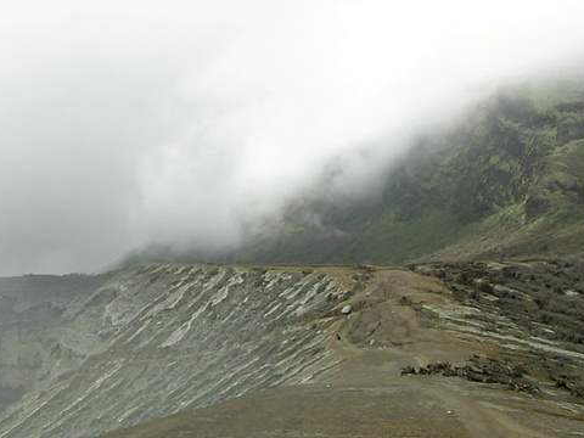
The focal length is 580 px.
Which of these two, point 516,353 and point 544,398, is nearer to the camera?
point 544,398

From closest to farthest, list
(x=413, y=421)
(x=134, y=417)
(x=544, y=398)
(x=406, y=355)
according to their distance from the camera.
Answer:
1. (x=413, y=421)
2. (x=544, y=398)
3. (x=406, y=355)
4. (x=134, y=417)

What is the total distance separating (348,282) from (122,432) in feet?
168

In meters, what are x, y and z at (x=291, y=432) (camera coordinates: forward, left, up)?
(26.80, 0.01, -9.88)

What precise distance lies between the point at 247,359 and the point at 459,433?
47.2m

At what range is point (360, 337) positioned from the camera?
54.3m

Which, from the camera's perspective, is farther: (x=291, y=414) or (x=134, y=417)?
(x=134, y=417)

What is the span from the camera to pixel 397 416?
27.3 m

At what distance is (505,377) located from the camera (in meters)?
36.0

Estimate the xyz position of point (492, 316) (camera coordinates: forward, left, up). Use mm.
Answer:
(57468, -20209, -9927)

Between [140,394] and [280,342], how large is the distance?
25306mm

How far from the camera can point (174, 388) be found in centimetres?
7543

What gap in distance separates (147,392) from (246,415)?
53079 millimetres

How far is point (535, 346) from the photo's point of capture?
48908mm

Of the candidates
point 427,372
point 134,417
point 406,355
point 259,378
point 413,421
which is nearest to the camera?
point 413,421

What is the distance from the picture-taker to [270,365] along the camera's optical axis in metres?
61.0

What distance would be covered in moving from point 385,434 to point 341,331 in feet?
113

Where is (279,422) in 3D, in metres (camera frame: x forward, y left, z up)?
(28.77, 0.62, -10.11)

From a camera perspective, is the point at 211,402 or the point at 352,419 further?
the point at 211,402

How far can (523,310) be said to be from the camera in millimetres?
62648

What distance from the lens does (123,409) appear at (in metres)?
78.7

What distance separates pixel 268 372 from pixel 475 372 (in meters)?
27.2

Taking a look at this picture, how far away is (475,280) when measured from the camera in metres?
76.9
